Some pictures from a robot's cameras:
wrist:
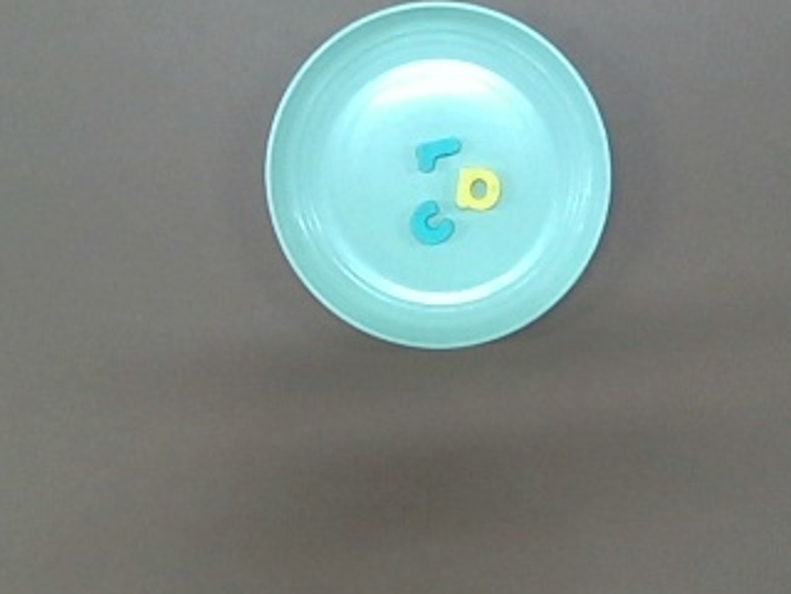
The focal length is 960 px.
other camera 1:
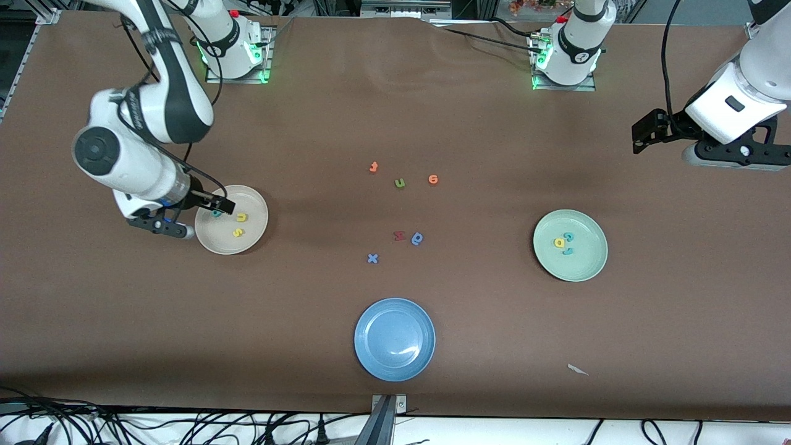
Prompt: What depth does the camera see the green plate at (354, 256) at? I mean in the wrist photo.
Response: Approximately 57.2 cm

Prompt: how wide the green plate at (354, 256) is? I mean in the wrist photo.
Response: Approximately 19.8 cm

